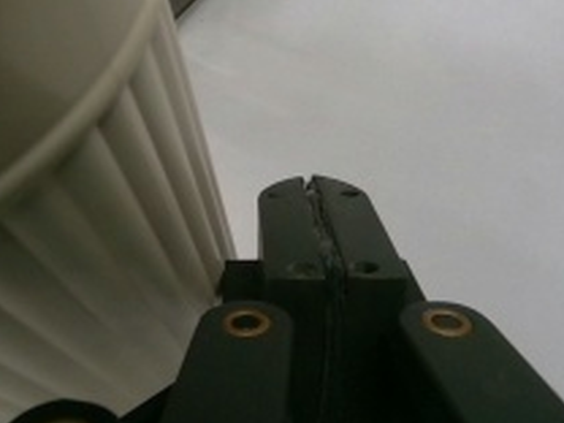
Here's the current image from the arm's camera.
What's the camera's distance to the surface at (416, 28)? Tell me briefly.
Maybe 7.6 inches.

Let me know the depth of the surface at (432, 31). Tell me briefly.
Roughly 7.6 inches.

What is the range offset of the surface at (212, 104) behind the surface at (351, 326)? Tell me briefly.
It's 4.1 inches deeper.

